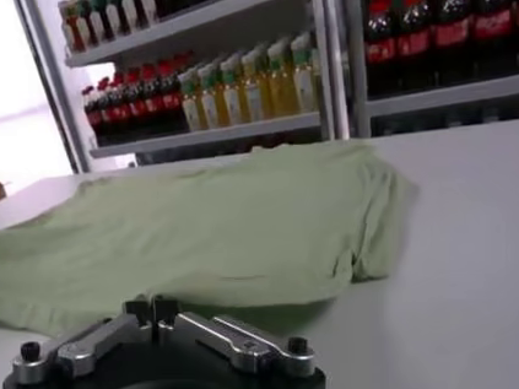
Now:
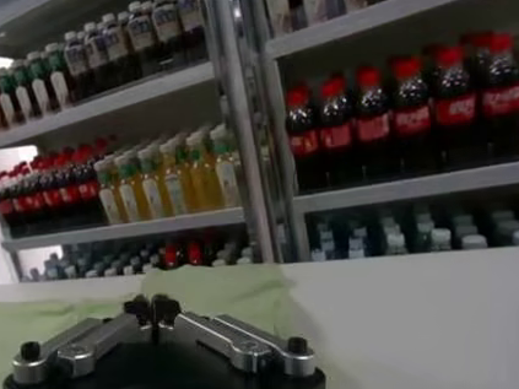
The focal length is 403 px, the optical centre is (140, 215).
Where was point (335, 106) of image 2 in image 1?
[416, 13]
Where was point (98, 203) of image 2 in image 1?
[181, 112]
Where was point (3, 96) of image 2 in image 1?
[93, 14]
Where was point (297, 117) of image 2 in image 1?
[377, 25]
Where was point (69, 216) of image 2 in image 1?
[153, 125]
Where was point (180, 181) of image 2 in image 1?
[259, 90]
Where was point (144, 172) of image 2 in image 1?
[225, 82]
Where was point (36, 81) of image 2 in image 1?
out of view
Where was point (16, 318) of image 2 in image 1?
[157, 181]
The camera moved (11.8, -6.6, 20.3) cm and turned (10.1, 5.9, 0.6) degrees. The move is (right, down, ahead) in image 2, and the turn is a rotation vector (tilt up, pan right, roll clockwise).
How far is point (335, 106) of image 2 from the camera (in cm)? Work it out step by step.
In image 1: (416, 13)
Lens distortion: small
Corrected for the turn = (416, 13) rotated by (-10.1, -5.9, -0.6) degrees = (342, 102)
Parallax in x = 342 − 335 = 7 px, too small to triangulate
Depth ≈ 86.4 cm
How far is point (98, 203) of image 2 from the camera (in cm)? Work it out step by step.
In image 1: (181, 112)
Lens distortion: small
Corrected for the turn = (181, 112) rotated by (-10.1, -5.9, -0.6) degrees = (138, 185)
Parallax in x = 138 − 98 = 40 px
Pixels from centre = 138 − 140 = -2 px
Depth = (focal length × move right − pixels from centre × move ahead) ÷ parallax = (403 × 11.8 − (-2) × 20.3) ÷ 40 = (4755.4 − (-40.6)) ÷ 40 = 4796 ÷ 40 = 119.9 cm
